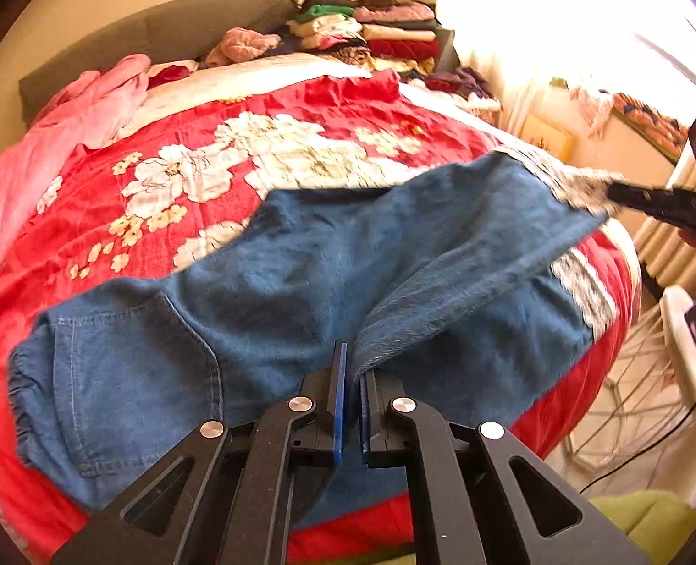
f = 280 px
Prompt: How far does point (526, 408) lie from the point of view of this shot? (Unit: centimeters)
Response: 15.1cm.

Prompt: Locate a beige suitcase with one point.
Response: Not in frame.

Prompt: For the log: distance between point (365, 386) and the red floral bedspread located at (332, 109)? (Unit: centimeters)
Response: 46.8cm.

